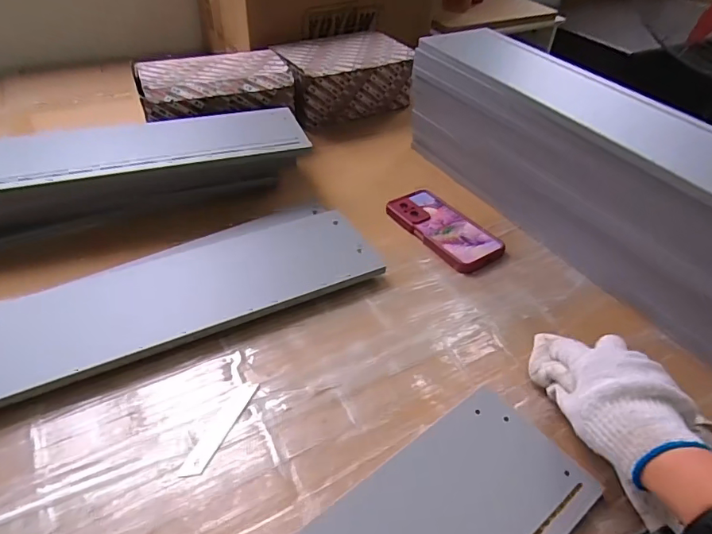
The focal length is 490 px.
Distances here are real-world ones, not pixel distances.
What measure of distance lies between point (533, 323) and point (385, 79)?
0.566m

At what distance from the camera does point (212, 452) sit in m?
0.424

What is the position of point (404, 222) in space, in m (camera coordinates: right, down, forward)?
(0.067, -0.063, 0.683)

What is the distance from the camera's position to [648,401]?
373 millimetres

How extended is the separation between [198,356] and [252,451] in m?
0.130

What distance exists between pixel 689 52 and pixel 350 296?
51.17 inches

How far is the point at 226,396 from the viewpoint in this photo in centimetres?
46.8

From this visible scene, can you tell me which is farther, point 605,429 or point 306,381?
point 306,381

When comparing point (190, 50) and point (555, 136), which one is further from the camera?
point (190, 50)

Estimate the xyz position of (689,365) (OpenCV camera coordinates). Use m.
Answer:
(0.350, 0.103, 0.513)

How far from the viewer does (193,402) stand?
1.510ft

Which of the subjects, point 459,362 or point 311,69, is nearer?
point 459,362

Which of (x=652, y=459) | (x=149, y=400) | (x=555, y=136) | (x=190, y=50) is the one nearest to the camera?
(x=652, y=459)

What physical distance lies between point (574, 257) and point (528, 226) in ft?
0.263

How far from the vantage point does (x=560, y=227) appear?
634 mm

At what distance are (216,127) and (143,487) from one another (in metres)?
0.557

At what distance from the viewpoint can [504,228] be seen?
2.283ft

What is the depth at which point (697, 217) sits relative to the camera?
0.468 m

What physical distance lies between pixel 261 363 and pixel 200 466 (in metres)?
0.115

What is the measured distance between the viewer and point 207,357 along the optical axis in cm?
50.2

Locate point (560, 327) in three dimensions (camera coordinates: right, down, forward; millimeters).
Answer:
(231, 69, 551)

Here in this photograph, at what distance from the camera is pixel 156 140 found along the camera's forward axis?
2.589ft

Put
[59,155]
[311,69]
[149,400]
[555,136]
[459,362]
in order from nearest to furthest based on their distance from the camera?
[149,400] < [459,362] < [555,136] < [59,155] < [311,69]
